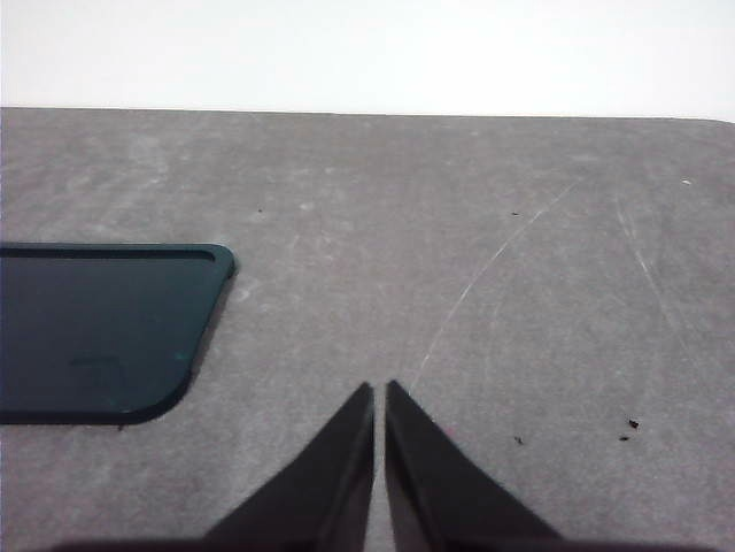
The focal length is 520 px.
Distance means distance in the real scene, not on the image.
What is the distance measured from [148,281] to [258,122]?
352mm

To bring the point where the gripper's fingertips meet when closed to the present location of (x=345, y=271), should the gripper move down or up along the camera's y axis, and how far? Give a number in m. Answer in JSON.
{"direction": "up", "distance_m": 0.032}

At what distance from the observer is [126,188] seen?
48.0cm

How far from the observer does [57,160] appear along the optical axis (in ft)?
1.73

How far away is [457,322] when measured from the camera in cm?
32.9

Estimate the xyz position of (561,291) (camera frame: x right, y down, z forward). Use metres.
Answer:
(0.128, 0.012, 0.360)

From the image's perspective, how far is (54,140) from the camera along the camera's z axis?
1.884ft

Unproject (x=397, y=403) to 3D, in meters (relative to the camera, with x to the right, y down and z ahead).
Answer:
(0.004, 0.027, 0.108)

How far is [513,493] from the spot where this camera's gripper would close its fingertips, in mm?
140

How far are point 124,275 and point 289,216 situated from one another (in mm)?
140

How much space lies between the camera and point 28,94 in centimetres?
66.2

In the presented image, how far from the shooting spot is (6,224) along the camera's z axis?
0.42m

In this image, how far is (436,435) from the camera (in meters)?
0.09

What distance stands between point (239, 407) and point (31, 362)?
122 mm

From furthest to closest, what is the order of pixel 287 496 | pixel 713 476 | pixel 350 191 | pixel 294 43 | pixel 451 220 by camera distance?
1. pixel 294 43
2. pixel 350 191
3. pixel 451 220
4. pixel 713 476
5. pixel 287 496

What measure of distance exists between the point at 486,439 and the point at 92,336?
23.1 centimetres

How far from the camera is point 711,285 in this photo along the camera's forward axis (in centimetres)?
37.0

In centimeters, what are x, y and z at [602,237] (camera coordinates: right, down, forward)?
(18.4, -3.0, 42.5)

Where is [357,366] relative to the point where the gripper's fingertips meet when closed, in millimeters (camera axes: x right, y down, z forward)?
(-12, 23, 171)

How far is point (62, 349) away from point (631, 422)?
311 millimetres

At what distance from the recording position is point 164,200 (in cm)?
45.9

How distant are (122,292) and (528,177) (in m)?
0.39

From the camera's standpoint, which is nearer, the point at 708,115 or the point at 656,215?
the point at 656,215

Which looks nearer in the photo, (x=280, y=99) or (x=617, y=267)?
(x=617, y=267)

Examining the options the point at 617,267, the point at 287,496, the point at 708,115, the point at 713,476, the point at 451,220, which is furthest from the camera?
the point at 708,115

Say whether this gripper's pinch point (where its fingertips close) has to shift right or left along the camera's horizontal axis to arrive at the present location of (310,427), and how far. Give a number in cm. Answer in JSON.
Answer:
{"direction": "left", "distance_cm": 3.4}

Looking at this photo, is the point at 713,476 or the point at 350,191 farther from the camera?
the point at 350,191
